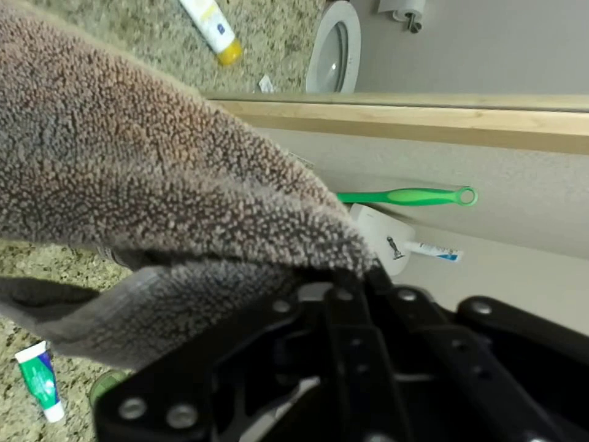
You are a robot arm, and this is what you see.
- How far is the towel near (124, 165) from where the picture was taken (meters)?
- 0.145 meters
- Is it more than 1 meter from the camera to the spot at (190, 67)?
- No
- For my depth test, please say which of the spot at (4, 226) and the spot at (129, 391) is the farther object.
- The spot at (4, 226)
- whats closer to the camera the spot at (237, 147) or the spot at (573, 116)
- The spot at (237, 147)
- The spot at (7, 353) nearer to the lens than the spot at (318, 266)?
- No
